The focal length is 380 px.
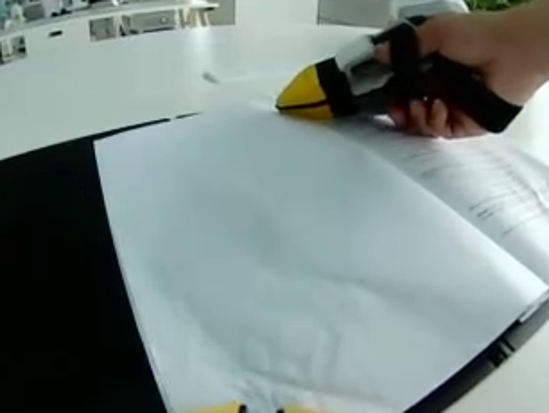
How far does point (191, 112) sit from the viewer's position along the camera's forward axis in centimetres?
36.1

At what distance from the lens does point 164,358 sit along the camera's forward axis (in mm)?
133

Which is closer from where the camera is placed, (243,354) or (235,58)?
(243,354)

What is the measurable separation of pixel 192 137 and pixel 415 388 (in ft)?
0.810

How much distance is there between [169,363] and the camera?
13.1 centimetres

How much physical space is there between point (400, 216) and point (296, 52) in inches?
20.46

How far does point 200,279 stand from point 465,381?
0.413ft

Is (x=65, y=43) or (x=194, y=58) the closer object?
(x=194, y=58)

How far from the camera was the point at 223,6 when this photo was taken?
265.5 centimetres

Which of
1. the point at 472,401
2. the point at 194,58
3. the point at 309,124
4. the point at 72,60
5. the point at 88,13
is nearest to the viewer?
the point at 472,401

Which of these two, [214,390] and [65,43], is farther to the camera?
[65,43]

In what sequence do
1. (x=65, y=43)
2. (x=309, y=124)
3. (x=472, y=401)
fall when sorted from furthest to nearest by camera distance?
(x=65, y=43)
(x=309, y=124)
(x=472, y=401)

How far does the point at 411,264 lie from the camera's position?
177 millimetres

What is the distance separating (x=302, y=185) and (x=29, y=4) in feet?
13.976

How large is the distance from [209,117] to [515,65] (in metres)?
0.259

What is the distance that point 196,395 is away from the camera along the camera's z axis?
0.120 meters

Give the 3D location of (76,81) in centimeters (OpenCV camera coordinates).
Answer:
(-29.6, -19.4, 49.4)

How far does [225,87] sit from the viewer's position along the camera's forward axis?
43.8cm

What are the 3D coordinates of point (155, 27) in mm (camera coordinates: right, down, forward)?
(-1311, -2028, 3770)

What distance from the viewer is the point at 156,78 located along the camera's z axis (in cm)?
47.8

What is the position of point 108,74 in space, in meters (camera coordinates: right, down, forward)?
(-0.250, -0.206, 0.514)

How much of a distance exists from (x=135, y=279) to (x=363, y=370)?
11.0cm

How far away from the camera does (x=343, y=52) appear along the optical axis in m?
0.285
